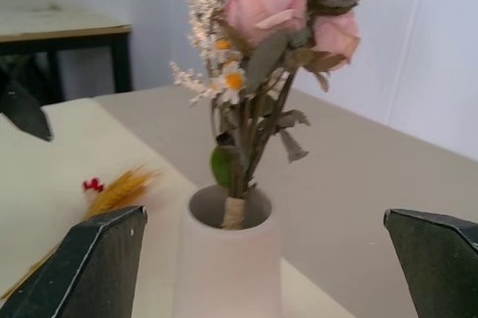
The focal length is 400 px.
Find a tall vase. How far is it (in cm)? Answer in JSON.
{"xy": [227, 313], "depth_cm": 22.2}
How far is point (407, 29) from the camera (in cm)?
63.5
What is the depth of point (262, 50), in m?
0.172
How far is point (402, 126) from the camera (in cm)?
69.0
